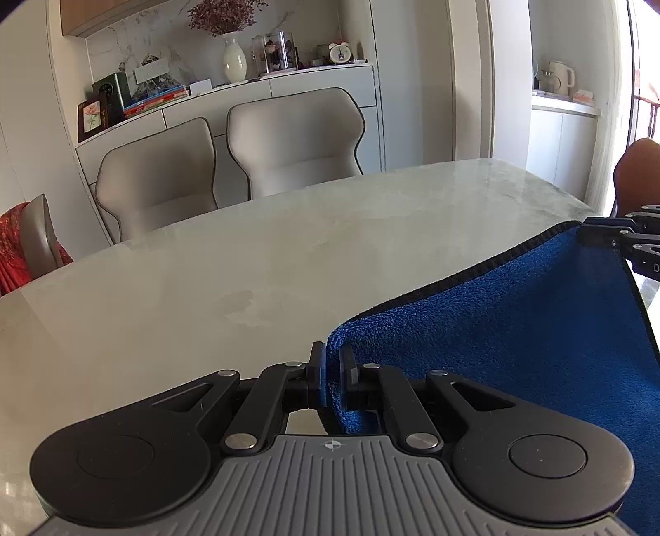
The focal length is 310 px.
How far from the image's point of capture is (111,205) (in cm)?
83.2

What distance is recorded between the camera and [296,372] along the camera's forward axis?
0.10 meters

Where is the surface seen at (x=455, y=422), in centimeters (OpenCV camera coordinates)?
(3.2, 3.7, 6.8)

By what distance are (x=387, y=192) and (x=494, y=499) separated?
1.488 feet

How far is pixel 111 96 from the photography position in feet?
2.97

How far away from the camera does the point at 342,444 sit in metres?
0.06

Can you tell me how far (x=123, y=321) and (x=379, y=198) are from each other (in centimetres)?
38.1

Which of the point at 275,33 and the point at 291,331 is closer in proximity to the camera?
the point at 291,331

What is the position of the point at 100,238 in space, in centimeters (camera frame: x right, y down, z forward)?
(-101.9, -18.0, 108.4)

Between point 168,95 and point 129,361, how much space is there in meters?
1.24

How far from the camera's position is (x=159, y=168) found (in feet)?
2.81

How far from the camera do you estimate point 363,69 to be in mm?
1026

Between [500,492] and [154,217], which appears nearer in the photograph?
[500,492]

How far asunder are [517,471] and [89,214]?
58.18 inches

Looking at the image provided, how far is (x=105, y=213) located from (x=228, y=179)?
578mm

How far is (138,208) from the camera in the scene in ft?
2.92

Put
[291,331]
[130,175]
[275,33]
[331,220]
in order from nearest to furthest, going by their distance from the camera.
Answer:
[291,331] < [331,220] < [130,175] < [275,33]

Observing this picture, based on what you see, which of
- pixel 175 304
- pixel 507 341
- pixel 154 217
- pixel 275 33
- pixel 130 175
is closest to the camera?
pixel 507 341

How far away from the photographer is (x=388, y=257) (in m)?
0.33

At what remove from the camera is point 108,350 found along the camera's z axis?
0.26 meters

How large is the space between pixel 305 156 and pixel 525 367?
990 millimetres

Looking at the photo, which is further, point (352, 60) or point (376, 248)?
point (352, 60)

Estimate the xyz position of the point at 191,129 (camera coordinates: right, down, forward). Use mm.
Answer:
(-455, -487, 850)
